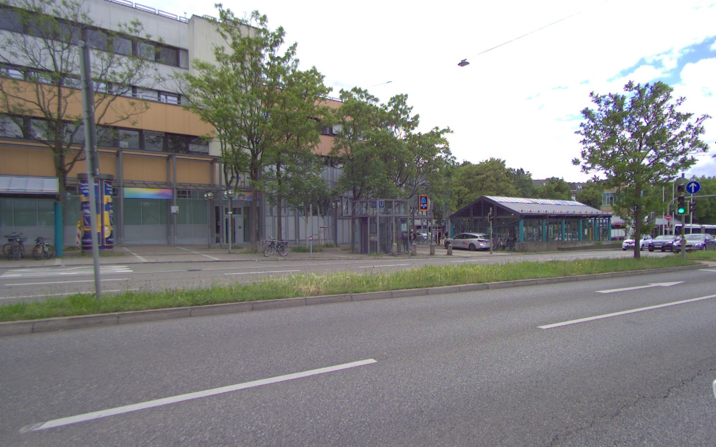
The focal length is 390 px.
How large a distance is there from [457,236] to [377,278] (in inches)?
1006

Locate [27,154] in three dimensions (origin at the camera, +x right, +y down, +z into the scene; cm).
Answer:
(-2171, -434, 2538)

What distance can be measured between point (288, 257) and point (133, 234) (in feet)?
50.3

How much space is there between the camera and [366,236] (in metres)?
24.9

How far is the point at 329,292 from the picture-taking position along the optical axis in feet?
24.5

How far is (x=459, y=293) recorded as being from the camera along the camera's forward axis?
8585 millimetres

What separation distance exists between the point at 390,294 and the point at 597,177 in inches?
472

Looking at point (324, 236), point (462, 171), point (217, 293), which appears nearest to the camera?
point (217, 293)

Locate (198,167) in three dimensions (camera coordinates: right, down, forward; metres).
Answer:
(-13.18, -4.41, 31.83)

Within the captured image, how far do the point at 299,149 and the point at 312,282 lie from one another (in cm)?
1887

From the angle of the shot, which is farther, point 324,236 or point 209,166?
point 324,236

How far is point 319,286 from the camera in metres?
7.78

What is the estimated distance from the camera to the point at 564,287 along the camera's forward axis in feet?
31.4

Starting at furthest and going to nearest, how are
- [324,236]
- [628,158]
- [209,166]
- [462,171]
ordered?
[462,171]
[324,236]
[209,166]
[628,158]

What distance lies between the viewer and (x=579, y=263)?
42.6 feet

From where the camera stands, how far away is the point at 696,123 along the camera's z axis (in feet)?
49.7

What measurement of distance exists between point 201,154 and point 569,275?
86.8ft

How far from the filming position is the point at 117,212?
28243 mm

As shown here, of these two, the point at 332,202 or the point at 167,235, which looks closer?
the point at 167,235

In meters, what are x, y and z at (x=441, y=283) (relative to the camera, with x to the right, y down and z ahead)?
(1.96, 1.36, 9.05)

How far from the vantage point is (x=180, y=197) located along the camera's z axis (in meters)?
31.1

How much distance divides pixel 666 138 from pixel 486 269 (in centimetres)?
1006

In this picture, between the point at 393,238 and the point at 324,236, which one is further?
the point at 324,236
